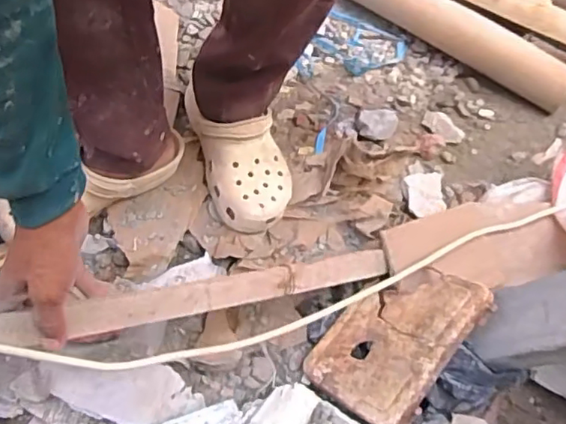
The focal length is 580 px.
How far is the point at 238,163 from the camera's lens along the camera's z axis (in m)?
0.75

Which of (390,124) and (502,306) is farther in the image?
(390,124)

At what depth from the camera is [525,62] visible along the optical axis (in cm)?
97.3

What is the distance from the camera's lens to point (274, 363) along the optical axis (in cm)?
66.6

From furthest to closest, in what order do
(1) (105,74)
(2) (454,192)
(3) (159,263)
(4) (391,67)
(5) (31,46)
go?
(4) (391,67)
(2) (454,192)
(3) (159,263)
(1) (105,74)
(5) (31,46)

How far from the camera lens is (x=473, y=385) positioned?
60.8 centimetres

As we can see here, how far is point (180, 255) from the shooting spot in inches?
28.81

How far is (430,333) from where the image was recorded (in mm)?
625

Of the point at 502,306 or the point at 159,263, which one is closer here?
the point at 502,306

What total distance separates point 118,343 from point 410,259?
34.8 cm

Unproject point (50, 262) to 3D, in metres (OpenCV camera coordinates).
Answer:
(-0.181, 0.039, 0.423)

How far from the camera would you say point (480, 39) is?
3.239 feet

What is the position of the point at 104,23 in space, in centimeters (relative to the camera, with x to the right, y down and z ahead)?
(-18.0, -18.9, 55.6)

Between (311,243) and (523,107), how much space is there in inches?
16.93

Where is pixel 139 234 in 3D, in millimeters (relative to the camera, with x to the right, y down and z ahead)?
(-184, 29, 710)

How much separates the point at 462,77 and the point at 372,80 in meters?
0.14

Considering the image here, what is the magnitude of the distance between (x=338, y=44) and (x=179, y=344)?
556 mm

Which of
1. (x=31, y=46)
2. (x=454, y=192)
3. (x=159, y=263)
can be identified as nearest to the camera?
(x=31, y=46)

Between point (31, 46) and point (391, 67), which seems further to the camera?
point (391, 67)

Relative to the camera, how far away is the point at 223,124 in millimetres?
748

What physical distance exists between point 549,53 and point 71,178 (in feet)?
2.64

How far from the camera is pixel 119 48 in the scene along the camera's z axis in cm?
58.4

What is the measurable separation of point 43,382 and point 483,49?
823mm
